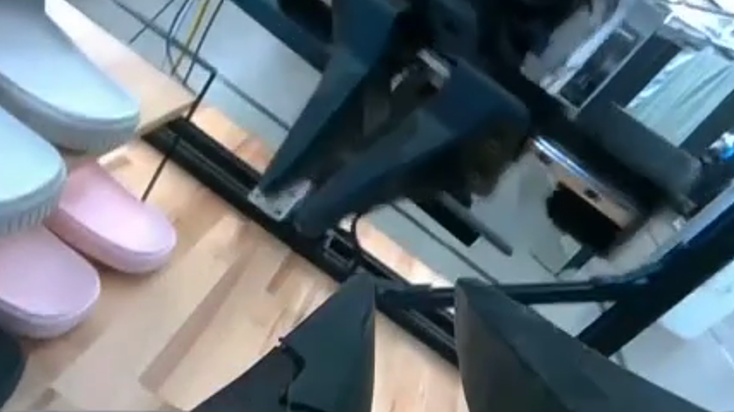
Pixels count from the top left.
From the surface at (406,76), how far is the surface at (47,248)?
43.9 cm
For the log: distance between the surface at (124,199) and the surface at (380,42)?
51.8 cm
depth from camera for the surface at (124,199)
64.5 cm
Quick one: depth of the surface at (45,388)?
42.5 cm
